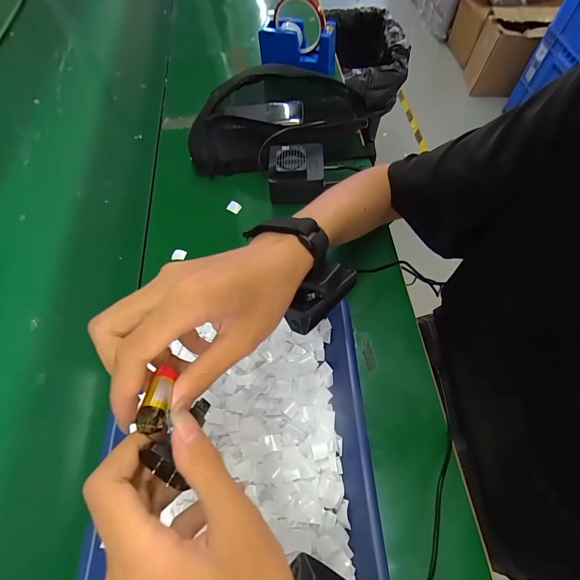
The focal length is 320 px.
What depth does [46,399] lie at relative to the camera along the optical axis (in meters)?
0.369

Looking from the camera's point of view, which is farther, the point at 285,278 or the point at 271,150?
the point at 271,150

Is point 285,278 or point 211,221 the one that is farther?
point 211,221

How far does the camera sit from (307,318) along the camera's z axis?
0.800ft

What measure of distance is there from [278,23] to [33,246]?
21.56 inches

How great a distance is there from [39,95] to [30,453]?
26.20 inches

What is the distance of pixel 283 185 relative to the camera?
439 mm

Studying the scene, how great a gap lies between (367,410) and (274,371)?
10.7cm

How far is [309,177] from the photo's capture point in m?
0.428

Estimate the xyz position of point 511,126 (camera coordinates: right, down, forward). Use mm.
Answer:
(170, -125, 244)

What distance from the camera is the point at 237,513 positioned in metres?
0.152

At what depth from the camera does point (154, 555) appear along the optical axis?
131 millimetres

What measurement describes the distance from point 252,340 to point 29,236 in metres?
0.464

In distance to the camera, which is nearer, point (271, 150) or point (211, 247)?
point (271, 150)

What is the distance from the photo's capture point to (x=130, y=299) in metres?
0.184

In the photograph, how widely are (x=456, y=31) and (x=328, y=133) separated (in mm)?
2312

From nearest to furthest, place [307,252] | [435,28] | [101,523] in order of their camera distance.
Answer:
[101,523]
[307,252]
[435,28]

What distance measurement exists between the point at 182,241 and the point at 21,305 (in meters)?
0.279

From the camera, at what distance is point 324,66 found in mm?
667

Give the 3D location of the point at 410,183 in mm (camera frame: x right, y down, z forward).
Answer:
(119, -106, 315)

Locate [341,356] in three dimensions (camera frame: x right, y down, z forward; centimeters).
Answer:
(5.8, 7.5, 35.7)

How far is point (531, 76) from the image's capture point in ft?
4.839

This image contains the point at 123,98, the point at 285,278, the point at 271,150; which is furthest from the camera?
the point at 123,98
